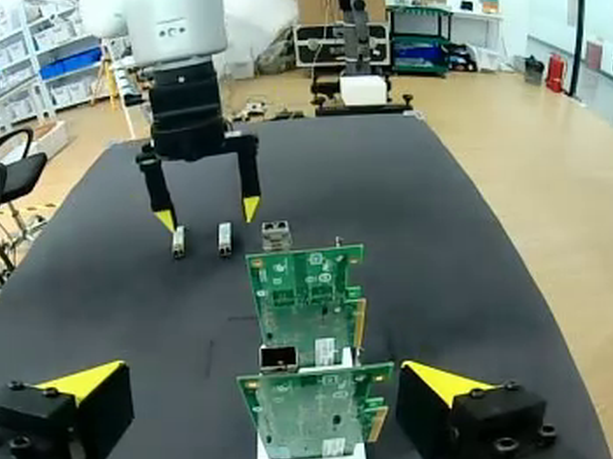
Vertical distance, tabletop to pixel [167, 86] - 200 mm
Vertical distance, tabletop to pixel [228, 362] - 0 mm
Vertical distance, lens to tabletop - 280 mm
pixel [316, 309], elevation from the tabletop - 97 mm
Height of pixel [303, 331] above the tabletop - 77 mm
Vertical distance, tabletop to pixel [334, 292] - 112 mm
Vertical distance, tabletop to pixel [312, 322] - 85 mm
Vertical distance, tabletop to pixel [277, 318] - 92 mm
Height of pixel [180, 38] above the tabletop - 245 mm
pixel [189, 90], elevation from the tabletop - 191 mm
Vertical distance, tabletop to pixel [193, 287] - 0 mm
